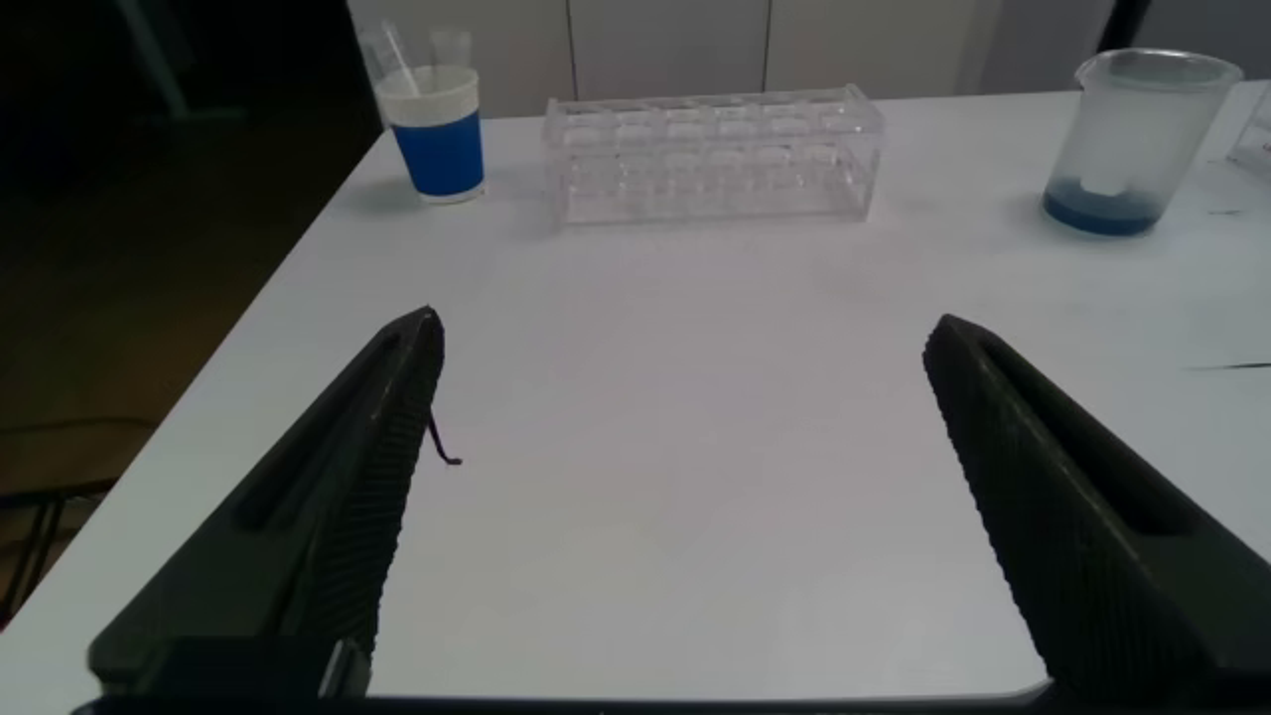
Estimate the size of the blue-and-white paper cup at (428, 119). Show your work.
True size ≈ 10.4 cm
Endpoints: (425, 68), (434, 201)
Size in pixels = √((434 − 425)² + (201 − 68)²) = 133 px
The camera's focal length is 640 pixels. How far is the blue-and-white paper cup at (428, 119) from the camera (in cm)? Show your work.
Distance = focal length × true size ÷ size in pixels = 640 × 10.4 ÷ 133 = 50.0 cm
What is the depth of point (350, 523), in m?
0.079
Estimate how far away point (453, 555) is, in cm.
28.4
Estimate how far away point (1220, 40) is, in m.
1.422
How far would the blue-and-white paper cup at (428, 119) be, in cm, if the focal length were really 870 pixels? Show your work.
Distance = focal length × true size ÷ size in pixels = 870 × 10.4 ÷ 133 = 68.0 cm
